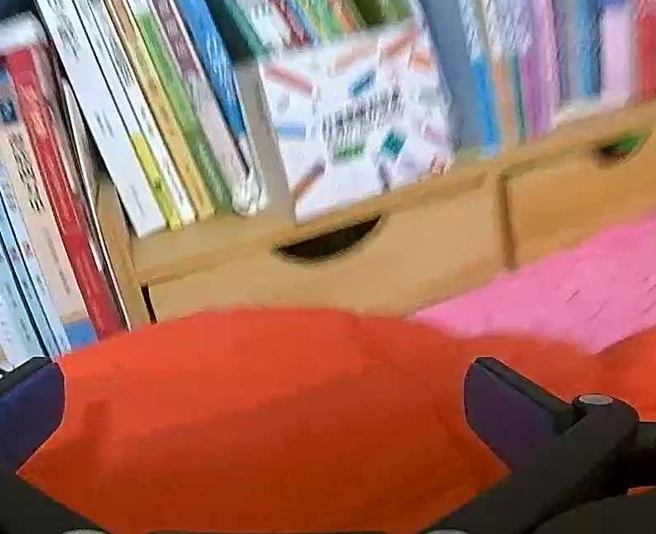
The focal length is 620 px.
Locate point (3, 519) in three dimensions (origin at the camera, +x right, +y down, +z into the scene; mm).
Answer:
(-38, 32, 63)

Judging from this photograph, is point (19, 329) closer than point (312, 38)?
Yes

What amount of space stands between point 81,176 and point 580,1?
0.40m

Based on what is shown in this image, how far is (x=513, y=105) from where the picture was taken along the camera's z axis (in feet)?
1.36

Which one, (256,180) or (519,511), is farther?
(256,180)

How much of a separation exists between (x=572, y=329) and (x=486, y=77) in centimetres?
18.2

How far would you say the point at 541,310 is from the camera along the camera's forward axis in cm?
37.4

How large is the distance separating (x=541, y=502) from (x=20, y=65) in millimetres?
316

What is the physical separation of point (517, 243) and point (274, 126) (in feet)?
0.62

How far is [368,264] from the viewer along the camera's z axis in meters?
0.38

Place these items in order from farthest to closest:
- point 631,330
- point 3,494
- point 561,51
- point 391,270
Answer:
point 561,51 → point 391,270 → point 631,330 → point 3,494

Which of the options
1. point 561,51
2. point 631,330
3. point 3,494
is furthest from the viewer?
point 561,51

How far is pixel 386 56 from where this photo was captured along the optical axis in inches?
13.98

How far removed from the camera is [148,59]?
0.37m

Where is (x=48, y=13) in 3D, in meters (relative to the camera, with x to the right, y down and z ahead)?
(-0.176, -0.159, 0.337)

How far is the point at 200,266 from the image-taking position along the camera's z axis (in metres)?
0.35

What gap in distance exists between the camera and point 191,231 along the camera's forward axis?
39.0 cm

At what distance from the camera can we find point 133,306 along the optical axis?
1.122 ft

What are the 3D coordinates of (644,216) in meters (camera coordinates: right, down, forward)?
(0.254, -0.035, 0.444)

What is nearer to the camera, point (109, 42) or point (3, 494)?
point (3, 494)

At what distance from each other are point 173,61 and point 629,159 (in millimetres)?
344

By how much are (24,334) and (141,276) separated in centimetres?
9.5

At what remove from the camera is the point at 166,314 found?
343 mm
